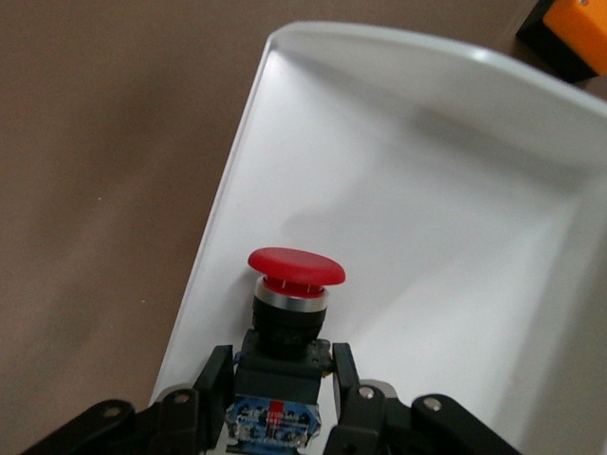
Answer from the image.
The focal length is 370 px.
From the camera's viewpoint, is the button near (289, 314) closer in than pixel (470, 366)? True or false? True
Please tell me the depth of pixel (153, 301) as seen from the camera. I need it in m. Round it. 0.32 metres
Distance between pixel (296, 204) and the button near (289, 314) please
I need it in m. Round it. 0.06 metres
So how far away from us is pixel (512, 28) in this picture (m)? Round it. 0.34 metres
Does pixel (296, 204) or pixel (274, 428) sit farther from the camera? Pixel (296, 204)
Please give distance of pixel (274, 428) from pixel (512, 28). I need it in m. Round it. 0.39 metres
